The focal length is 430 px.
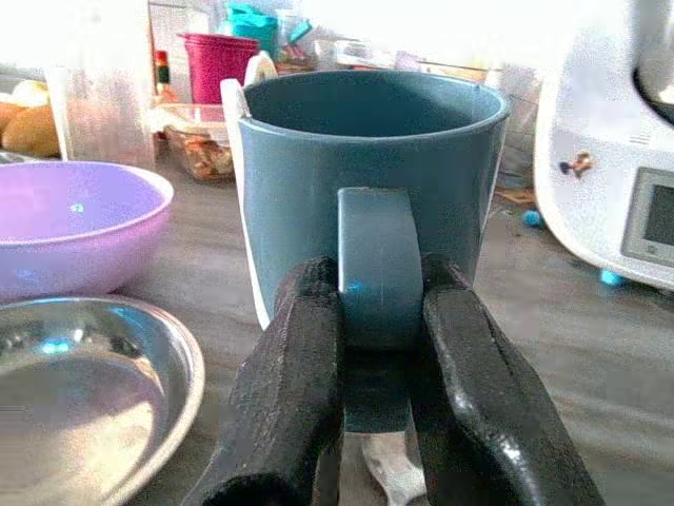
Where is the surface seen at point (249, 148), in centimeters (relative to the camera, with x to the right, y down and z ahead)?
(-2.1, -2.4, 10.4)

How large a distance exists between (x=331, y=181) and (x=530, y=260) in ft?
1.118

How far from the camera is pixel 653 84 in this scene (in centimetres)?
38.3

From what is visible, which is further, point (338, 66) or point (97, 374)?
point (338, 66)

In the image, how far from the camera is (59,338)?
21.2 cm

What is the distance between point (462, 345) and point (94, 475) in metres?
0.159

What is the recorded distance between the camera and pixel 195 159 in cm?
46.2

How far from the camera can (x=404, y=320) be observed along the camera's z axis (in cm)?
7.2

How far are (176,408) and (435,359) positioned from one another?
14.3 centimetres

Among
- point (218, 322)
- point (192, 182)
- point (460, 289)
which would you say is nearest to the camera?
point (460, 289)

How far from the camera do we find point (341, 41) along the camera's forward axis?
615 millimetres

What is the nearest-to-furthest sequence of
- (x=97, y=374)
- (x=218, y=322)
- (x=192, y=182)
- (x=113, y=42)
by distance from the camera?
1. (x=97, y=374)
2. (x=218, y=322)
3. (x=113, y=42)
4. (x=192, y=182)

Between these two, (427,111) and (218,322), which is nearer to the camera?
(427,111)

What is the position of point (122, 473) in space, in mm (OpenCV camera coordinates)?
(-78, 84, 157)

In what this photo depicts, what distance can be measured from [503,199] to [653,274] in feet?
0.710

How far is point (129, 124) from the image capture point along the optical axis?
382mm

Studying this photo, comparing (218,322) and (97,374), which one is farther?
(218,322)

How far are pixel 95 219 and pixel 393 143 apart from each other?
28.2 centimetres

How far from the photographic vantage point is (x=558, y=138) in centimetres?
37.9

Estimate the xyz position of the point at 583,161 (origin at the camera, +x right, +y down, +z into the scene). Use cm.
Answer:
(21.6, -7.4, 36.7)

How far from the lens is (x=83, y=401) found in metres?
0.190

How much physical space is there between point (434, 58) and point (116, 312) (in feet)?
1.704

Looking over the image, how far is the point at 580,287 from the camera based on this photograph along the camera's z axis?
346 mm
